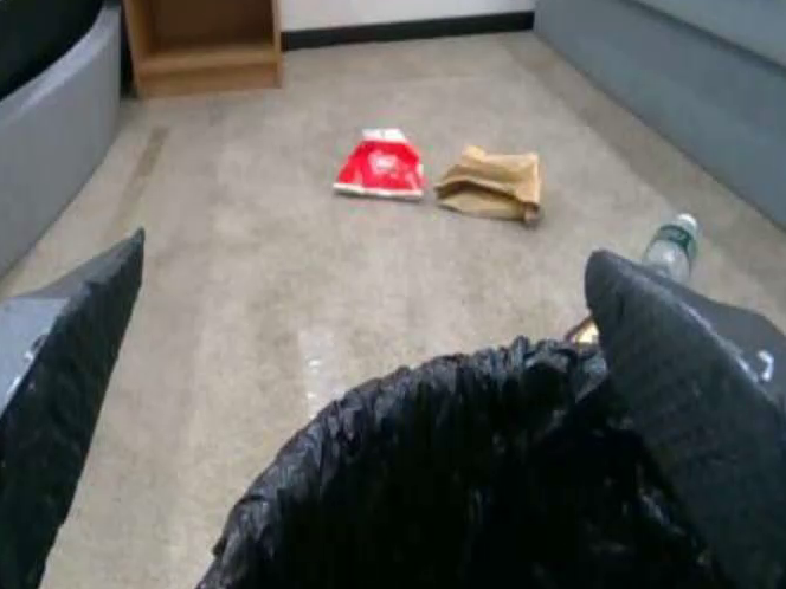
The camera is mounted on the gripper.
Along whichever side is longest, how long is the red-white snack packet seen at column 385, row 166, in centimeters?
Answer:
It measures roughly 14.0 cm.
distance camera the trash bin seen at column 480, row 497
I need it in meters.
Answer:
Around 0.281 m.
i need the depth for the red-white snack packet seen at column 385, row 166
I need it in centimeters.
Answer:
105.5 cm or so.
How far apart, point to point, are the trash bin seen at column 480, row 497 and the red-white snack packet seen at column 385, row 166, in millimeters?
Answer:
They're about 807 mm apart.
